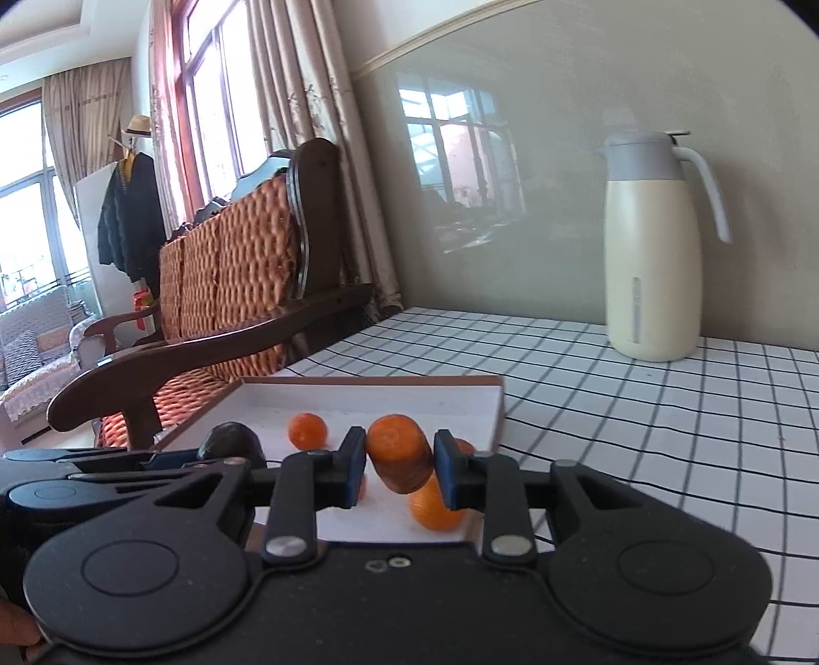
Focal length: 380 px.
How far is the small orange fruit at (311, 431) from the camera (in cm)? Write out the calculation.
Real size ~ 4.0 cm
Edges: (287, 431), (327, 431)
Size in pixels = 327 - 287 = 40 px
Depth = focal length * real size / size in pixels = 380 * 4.0 / 40 = 38.0 cm
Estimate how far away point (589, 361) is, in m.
0.44
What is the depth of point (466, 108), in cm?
57.7
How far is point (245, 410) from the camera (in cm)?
46.2
